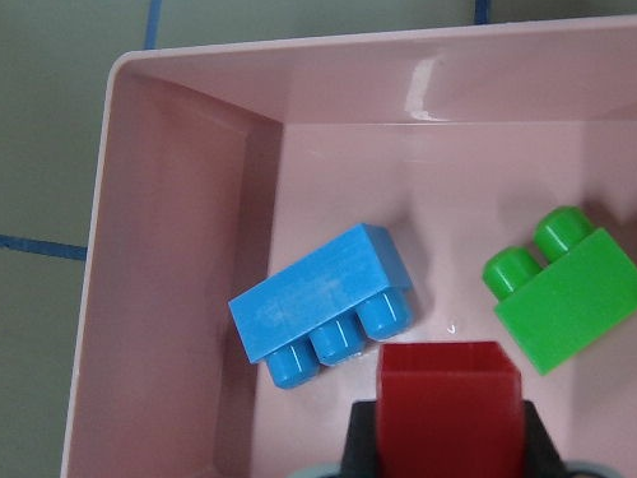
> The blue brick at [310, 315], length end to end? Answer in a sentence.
My estimate is 9.9 centimeters.
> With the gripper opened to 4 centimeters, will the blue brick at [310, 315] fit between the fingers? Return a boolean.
False
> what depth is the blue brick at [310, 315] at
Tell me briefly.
About 31.7 centimeters.
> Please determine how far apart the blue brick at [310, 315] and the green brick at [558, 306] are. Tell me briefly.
Around 13.0 centimeters, point to point.
